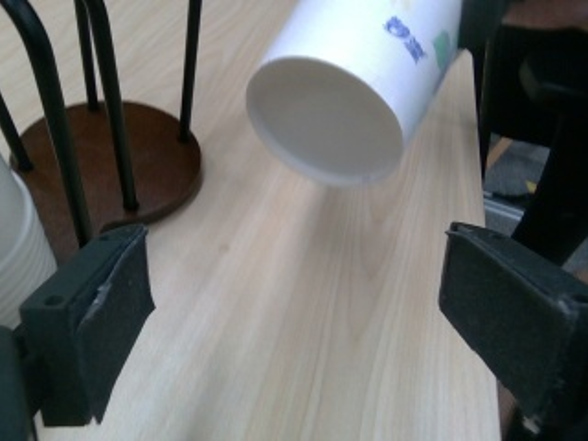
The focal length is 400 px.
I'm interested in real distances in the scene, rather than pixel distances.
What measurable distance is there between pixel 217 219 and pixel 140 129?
0.264ft

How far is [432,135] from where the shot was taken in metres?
0.337

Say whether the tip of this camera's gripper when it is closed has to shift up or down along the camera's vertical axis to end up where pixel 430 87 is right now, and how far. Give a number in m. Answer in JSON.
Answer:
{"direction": "up", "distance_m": 0.048}

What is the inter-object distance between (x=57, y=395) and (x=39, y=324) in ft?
0.045

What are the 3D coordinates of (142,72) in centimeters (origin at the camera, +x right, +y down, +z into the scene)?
(-12.1, -11.8, 30.8)

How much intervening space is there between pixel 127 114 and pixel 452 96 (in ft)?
0.970

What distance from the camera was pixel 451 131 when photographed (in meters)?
0.347

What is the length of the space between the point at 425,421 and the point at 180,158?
0.617ft

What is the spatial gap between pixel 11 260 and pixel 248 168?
0.159 m

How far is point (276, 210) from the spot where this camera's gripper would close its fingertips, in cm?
13.0

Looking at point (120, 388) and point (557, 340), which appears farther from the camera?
point (120, 388)

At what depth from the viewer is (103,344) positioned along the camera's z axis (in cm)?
7.2

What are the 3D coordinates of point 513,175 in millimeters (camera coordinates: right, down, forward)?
(795, -164, 1526)

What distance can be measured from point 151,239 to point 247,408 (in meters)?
0.099

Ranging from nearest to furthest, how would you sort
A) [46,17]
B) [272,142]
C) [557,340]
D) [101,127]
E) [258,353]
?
[557,340] < [272,142] < [258,353] < [101,127] < [46,17]

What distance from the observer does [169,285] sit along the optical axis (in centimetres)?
19.3

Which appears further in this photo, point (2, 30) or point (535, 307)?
point (2, 30)

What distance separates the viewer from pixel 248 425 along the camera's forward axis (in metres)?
0.162

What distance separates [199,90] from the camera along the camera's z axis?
1.013ft

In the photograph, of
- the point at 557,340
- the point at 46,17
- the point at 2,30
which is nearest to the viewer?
the point at 557,340

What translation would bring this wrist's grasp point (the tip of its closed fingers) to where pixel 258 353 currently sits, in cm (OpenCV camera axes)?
(-1.6, 5.4, 6.8)

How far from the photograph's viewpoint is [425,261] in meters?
0.244

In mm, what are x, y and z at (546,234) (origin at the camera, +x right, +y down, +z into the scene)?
(267, 15, 447)

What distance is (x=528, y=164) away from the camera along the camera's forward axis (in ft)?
5.241

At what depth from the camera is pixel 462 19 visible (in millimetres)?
138

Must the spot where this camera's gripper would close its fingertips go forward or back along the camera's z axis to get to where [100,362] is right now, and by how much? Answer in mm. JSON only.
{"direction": "back", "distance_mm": 44}
